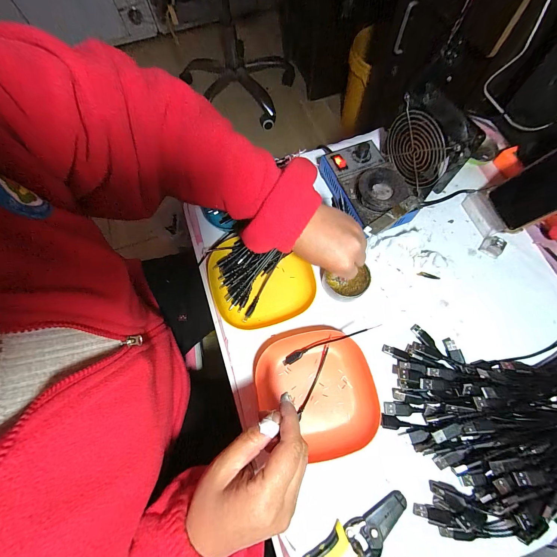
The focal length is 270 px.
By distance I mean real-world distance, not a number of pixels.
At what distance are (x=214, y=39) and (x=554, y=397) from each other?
1.63m

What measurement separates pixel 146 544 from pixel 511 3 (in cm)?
82.1

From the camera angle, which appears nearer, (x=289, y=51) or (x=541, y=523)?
(x=541, y=523)

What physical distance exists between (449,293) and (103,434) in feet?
1.44

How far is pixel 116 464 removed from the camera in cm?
20.8

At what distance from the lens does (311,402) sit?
34.4cm

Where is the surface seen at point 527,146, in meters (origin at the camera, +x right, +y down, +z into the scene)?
(0.400, -0.212, 0.434)

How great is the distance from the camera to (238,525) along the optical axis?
19.1cm

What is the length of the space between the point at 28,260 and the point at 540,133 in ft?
2.20

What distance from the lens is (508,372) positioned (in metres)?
0.34

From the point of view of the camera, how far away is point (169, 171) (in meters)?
0.29

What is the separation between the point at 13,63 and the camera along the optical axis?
0.20m

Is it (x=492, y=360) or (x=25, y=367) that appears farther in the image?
(x=492, y=360)

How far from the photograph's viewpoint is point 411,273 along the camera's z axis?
1.316 feet

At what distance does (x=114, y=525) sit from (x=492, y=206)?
58.4cm

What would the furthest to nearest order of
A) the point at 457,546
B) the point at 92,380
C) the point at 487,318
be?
the point at 487,318, the point at 457,546, the point at 92,380

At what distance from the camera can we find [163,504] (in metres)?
0.23

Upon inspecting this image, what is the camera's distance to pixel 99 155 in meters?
0.27

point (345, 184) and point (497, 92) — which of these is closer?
point (345, 184)

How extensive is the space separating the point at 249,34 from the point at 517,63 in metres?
1.11

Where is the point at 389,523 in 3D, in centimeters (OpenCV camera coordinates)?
(12.1, 26.7, 29.4)

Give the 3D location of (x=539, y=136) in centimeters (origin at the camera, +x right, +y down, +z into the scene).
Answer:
(41.2, -22.4, 42.6)

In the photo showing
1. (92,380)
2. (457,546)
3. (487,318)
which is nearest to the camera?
(92,380)
